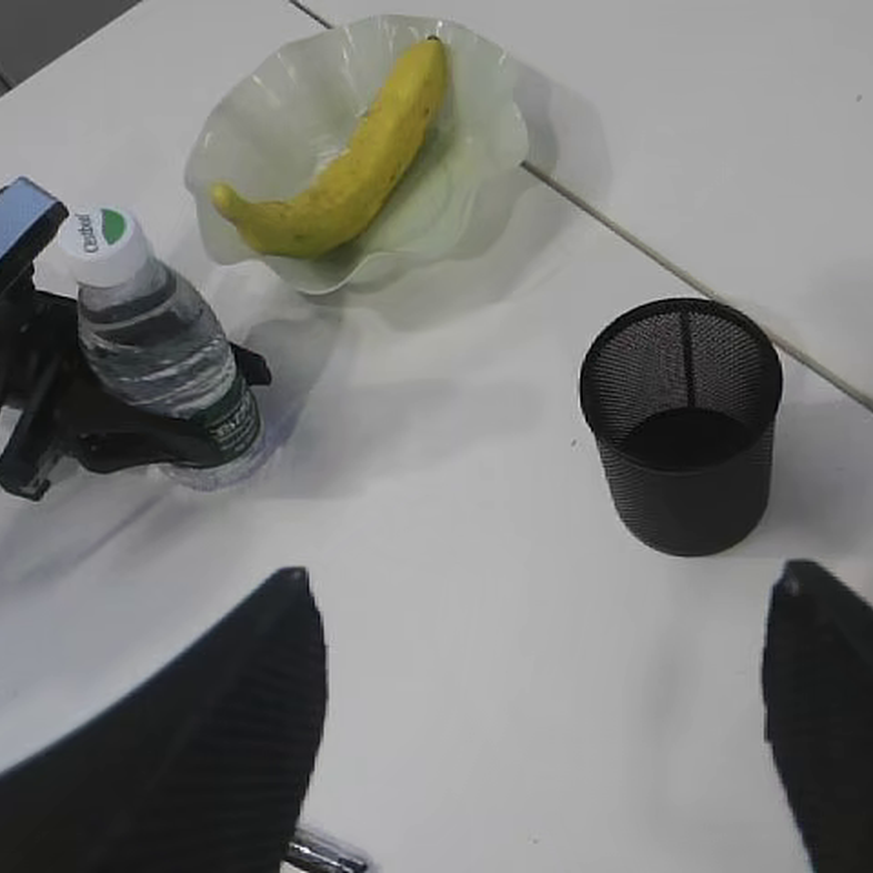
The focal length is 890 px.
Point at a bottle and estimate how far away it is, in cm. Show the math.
Location: (155, 346)
Edges: (104, 384), (208, 308)
Span in pixels = sqrt((208 - 104)^2 + (384 - 308)^2) = 129 px
Actual span ≈ 5.9 cm
Distance from the camera = focal length * actual span / span in pixels = 890 * 5.9 / 129 = 40.7 cm
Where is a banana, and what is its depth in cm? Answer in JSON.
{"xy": [306, 226], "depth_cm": 53.7}
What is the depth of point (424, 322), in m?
0.541
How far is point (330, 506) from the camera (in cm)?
49.0
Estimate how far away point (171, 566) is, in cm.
49.1
